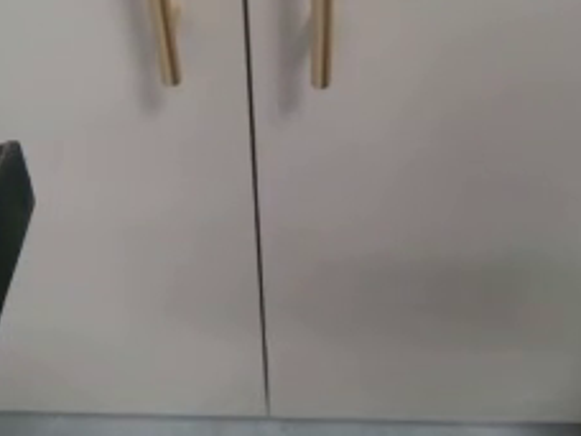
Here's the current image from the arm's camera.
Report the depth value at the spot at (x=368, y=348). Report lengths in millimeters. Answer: 674 mm.
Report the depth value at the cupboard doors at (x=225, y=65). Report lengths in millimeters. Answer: 435 mm.
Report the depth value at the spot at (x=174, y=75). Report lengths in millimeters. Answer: 406 mm.
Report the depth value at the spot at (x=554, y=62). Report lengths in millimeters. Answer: 438 mm.
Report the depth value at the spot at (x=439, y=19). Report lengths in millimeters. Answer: 414 mm.
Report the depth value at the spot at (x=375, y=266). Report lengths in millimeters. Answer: 582 mm.
